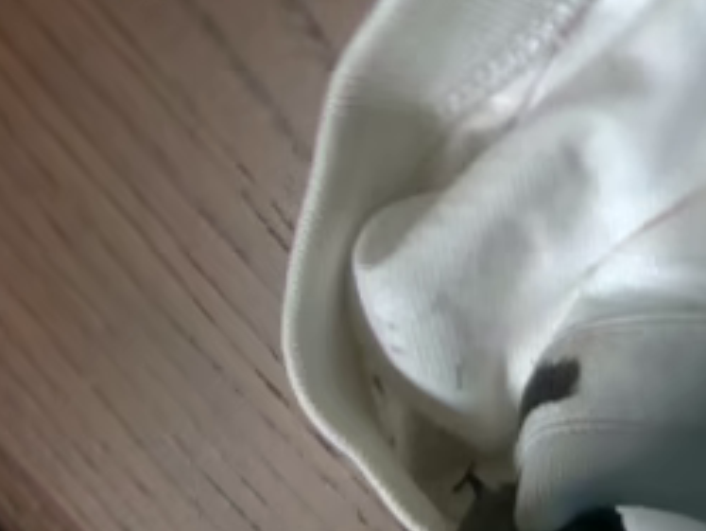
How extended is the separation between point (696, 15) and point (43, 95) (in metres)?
0.105

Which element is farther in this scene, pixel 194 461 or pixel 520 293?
pixel 194 461

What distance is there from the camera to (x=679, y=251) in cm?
10.1

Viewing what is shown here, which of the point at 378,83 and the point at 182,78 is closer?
the point at 378,83

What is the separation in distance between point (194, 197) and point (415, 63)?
53 mm

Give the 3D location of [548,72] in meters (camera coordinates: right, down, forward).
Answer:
(0.023, -0.023, 0.107)

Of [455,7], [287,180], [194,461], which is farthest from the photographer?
[194,461]

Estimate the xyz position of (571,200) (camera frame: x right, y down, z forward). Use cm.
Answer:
(2.6, -0.8, 10.6)

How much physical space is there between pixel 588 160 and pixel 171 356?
86mm

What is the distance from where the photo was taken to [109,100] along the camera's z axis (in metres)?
0.152

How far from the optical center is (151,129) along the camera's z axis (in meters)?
0.150

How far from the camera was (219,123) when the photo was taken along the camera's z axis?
0.143 metres

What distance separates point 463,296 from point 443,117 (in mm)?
22

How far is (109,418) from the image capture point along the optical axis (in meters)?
0.174

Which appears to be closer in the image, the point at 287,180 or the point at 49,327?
the point at 287,180

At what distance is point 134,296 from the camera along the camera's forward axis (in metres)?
0.162

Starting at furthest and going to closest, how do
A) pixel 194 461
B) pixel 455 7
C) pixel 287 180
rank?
pixel 194 461 > pixel 287 180 > pixel 455 7

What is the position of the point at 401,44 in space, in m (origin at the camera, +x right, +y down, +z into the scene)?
(0.006, -0.026, 0.108)

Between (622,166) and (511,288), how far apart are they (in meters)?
0.021

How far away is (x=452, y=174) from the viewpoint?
115mm

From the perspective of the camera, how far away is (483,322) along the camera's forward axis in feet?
0.380

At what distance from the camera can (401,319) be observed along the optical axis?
0.119 m
